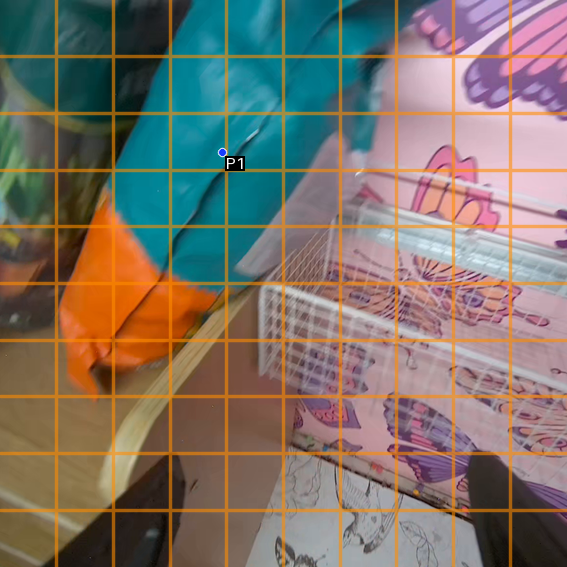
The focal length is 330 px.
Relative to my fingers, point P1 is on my left.
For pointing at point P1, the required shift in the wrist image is up.
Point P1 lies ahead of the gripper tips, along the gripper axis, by 6.9 centimetres.
